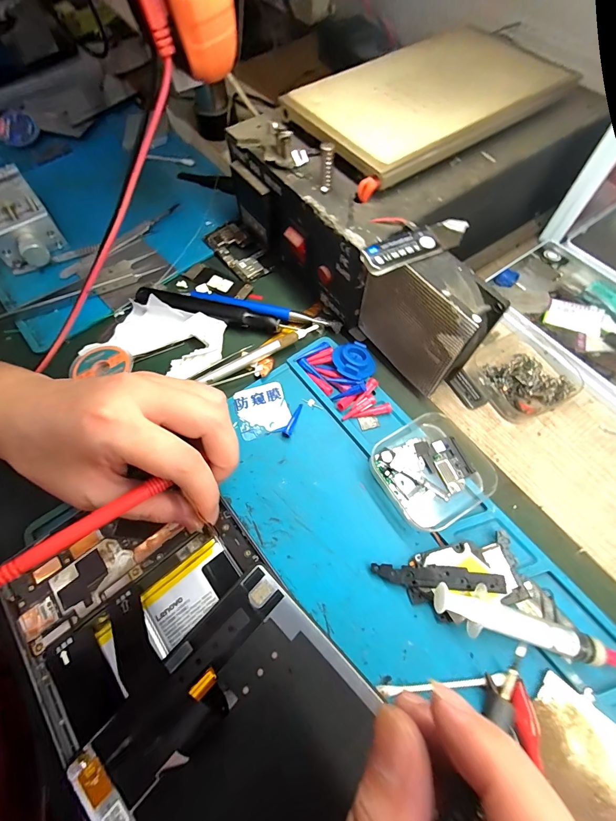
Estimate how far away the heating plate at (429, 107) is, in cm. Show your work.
Edge pixels: (280, 102), (577, 76)
Physical span ≈ 21.5 cm
Span in pixels = √((577 − 280)² + (102 − 76)²) = 298 px
Focal length ≈ 340 px
Distance = focal length × physical span / span in pixels = 340 × 21.5 / 298 = 24.5 cm
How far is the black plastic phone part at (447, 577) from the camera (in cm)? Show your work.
Edge pixels: (371, 573), (504, 579)
Physical span ≈ 7.5 cm
Span in pixels = √((504 − 371)² + (579 − 573)²) = 133 px
Distance = focal length × physical span / span in pixels = 340 × 7.5 / 133 = 19.2 cm
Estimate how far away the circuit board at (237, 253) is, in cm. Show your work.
Edge pixels: (217, 228), (262, 277)
Physical span ≈ 6.1 cm
Span in pixels = √((262 − 217)² + (277 − 228)²) = 67 px
Distance = focal length × physical span / span in pixels = 340 × 6.1 / 67 = 31.0 cm
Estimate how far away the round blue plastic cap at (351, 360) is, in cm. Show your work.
Edge pixels: (332, 362), (375, 362)
Physical span ≈ 3.2 cm
Span in pixels = 375 − 332 = 43 px
Distance = focal length × physical span / span in pixels = 340 × 3.2 / 43 = 25.3 cm
